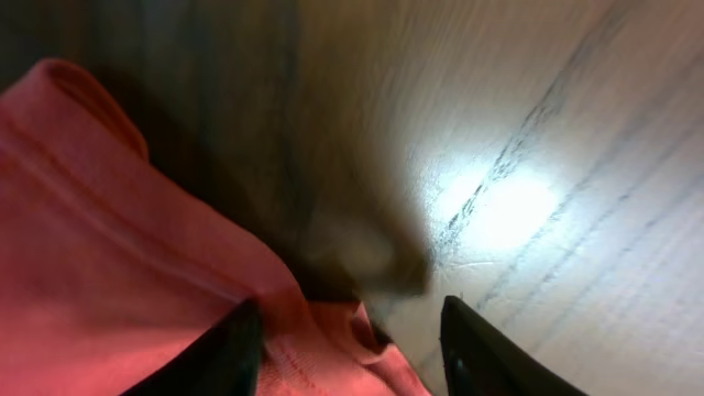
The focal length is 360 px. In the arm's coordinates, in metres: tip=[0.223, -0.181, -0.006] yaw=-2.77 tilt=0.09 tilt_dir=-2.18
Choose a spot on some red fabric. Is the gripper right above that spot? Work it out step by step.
Red fabric: pixel (130, 265)
Spot straight below the gripper: (347, 321)
Error right in the picture ≈ -0.051 m
Error up in the picture ≈ 0.022 m
Picture right, in the arm's axes = (cos(yaw), sin(yaw)) = (cos(-2.77), sin(-2.77)) = (-0.932, -0.363)
Picture up, in the arm's axes = (-sin(yaw), cos(yaw)) = (0.363, -0.932)
Move = error right * picture right + error up * picture up = -0.051 * (-0.932, -0.363) + 0.022 * (0.363, -0.932) = (0.056, -0.002) m
Target = tip + move = (0.223, -0.181) + (0.056, -0.002) = (0.279, -0.183) m
Distance to move = sqrt(0.056^2 + (-0.002)^2) = 0.056 m
Lined up (within 0.02 m)? 0.056 >= 0.02, so no
